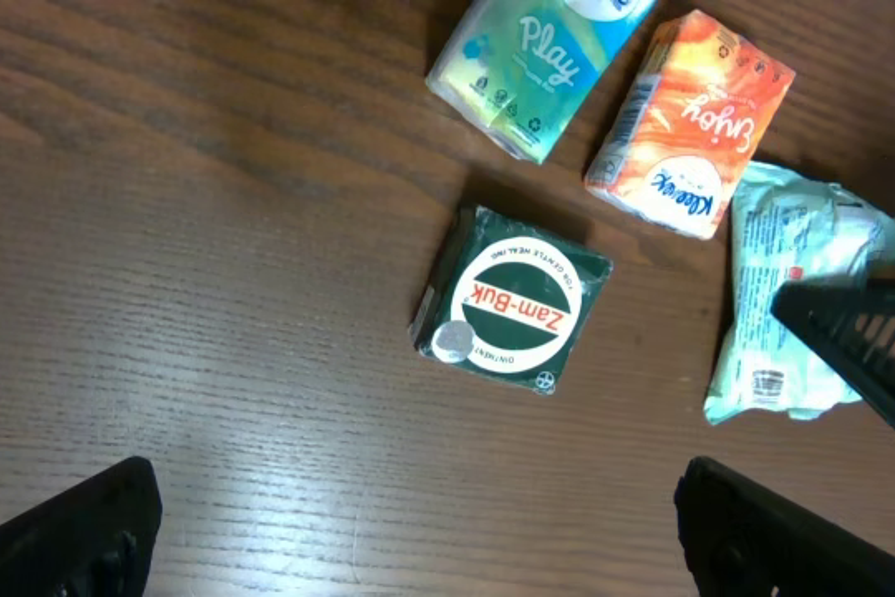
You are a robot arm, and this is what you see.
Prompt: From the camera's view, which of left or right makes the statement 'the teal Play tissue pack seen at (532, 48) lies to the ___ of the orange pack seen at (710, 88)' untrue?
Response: Right.

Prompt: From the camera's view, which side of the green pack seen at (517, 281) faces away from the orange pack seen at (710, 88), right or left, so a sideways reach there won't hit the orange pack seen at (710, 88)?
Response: Left.

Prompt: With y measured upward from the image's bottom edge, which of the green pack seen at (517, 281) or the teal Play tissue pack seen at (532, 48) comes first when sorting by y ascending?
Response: The green pack.

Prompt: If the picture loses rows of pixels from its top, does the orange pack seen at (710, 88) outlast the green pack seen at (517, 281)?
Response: No.

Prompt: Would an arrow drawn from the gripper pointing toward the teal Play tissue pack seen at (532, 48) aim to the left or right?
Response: Right.

